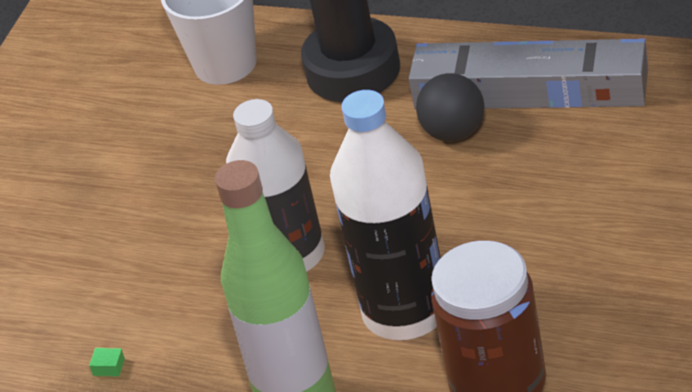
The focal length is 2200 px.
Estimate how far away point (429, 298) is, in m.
1.65
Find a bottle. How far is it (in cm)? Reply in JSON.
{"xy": [385, 221], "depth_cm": 158.6}
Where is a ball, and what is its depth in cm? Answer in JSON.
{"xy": [450, 107], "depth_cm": 178.6}
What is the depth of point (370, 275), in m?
1.63
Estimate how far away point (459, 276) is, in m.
1.54
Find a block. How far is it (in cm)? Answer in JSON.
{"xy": [107, 362], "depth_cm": 168.8}
